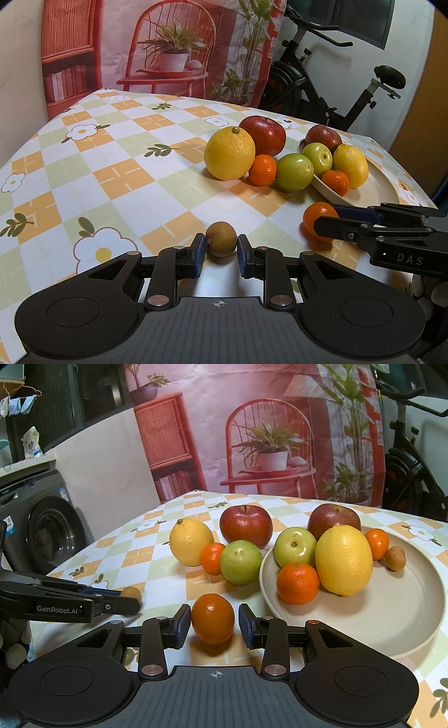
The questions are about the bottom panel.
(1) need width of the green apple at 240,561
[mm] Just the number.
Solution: 41
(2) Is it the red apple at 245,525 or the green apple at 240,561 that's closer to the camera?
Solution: green apple
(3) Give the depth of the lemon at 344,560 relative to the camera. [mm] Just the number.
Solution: 141
